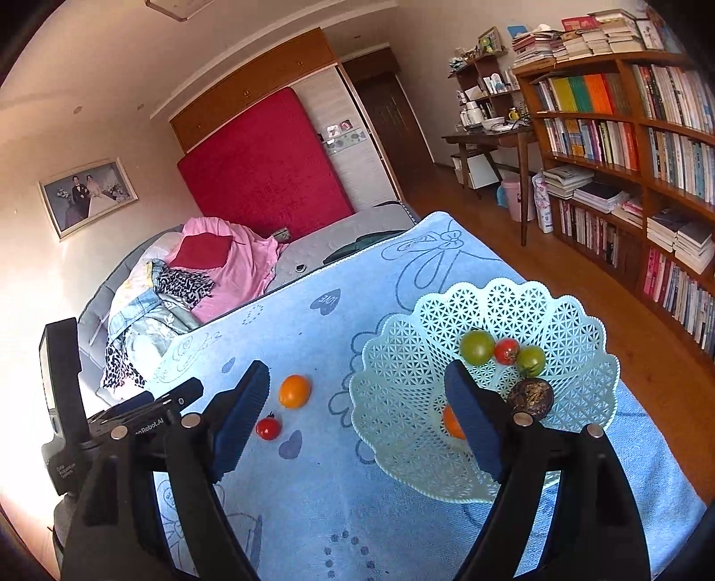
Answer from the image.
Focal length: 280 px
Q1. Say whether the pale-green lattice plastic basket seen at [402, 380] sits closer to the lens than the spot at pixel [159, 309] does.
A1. Yes

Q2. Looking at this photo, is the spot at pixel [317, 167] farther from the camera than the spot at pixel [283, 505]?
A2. Yes

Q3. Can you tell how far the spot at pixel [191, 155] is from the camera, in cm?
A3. 277.5 centimetres

